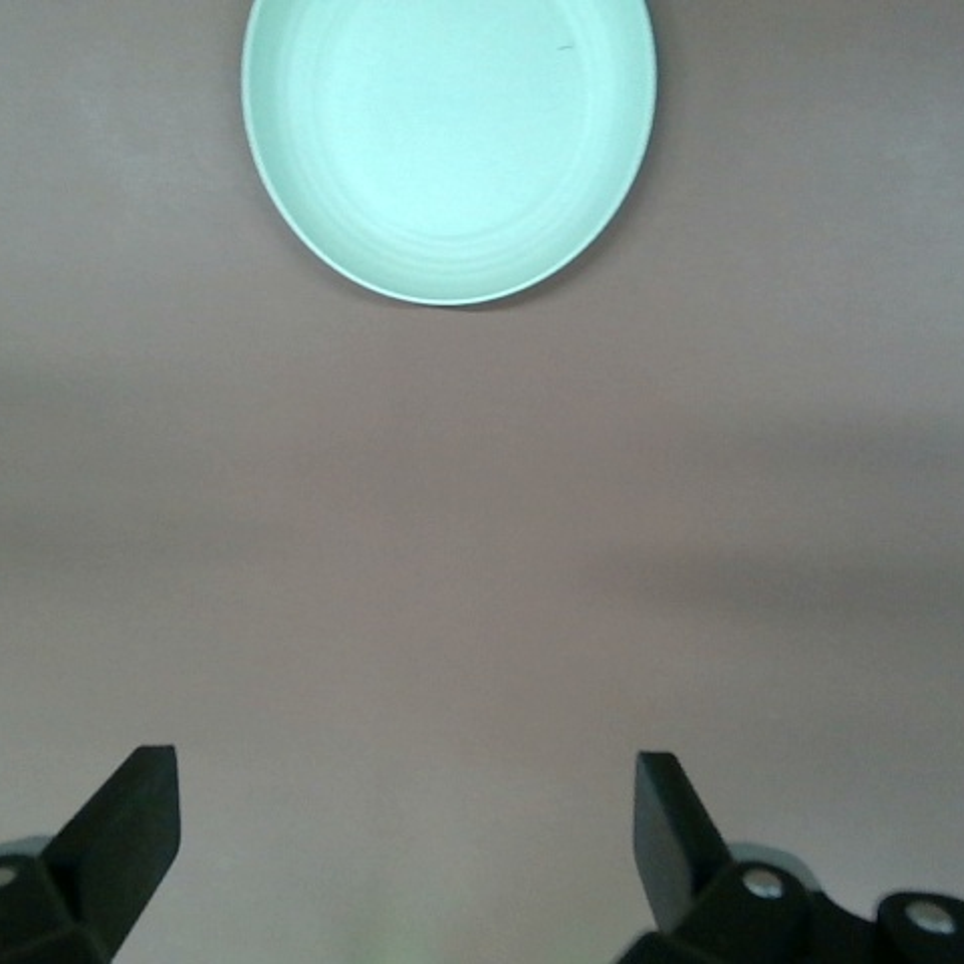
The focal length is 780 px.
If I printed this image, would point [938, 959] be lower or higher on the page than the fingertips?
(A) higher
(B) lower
B
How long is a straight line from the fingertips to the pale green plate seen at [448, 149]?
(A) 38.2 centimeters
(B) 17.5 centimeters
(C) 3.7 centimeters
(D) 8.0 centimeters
A
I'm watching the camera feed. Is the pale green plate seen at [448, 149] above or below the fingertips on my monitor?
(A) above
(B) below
A
